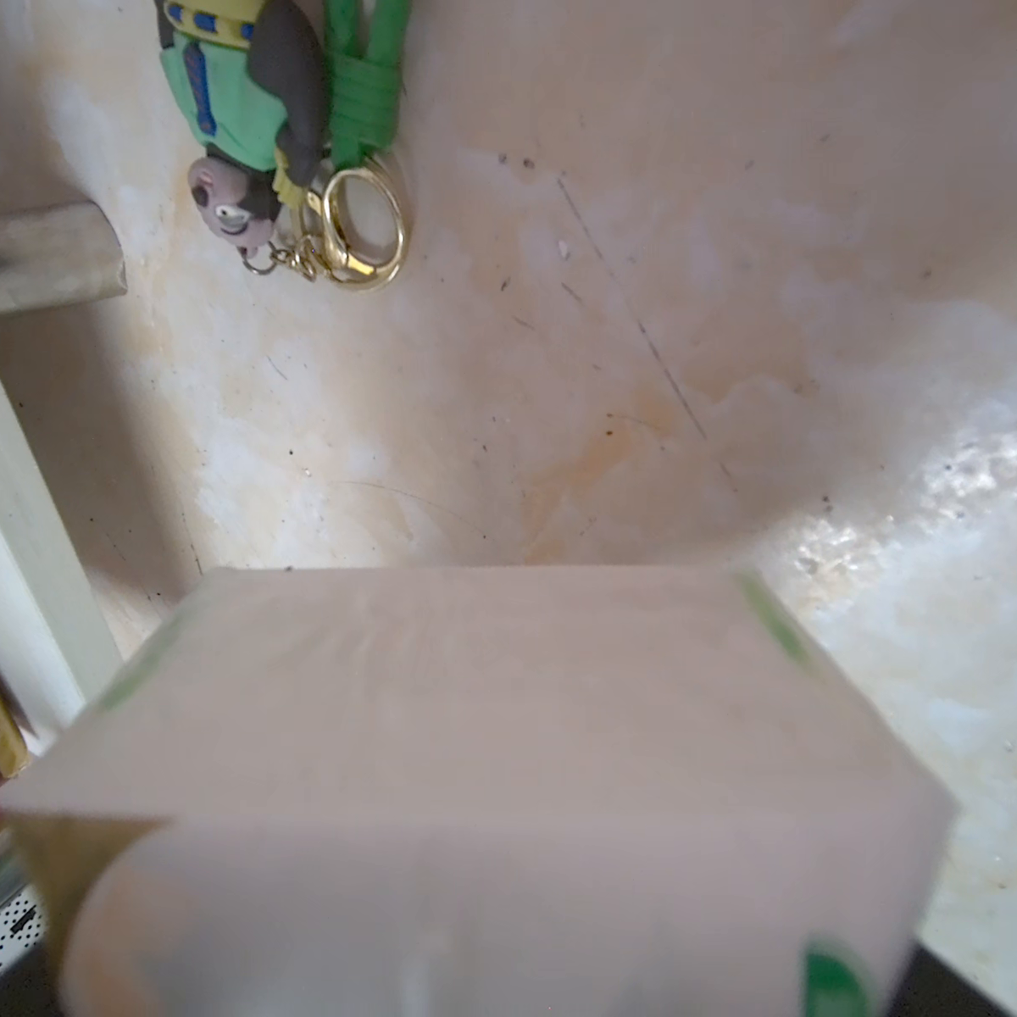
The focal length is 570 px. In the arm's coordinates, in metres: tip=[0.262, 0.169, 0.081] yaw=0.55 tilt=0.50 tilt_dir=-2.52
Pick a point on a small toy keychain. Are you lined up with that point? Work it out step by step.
Small toy keychain: at (258, 131)
Where the gripper would land: (599, 581)
Error right in the picture: about -0.079 m
Error up in the picture: about 0.097 m
Picture right, in the arm's axes = (cos(yaw), sin(yaw)) = (cos(0.55), sin(0.55)) = (0.853, 0.523)
Picture up, in the arm's axes = (-sin(yaw), cos(yaw)) = (-0.523, 0.853)
Move = error right * picture right + error up * picture up = -0.079 * (0.853, 0.523) + 0.097 * (-0.523, 0.853) = (-0.118, 0.041) m
Target = tip + move = (0.262, 0.169) + (-0.118, 0.041) = (0.144, 0.210) m
Length of the move = sqrt((-0.118)^2 + 0.041^2) = 0.125 m
Lined up (within 0.02 m)? 0.125 >= 0.02, so no
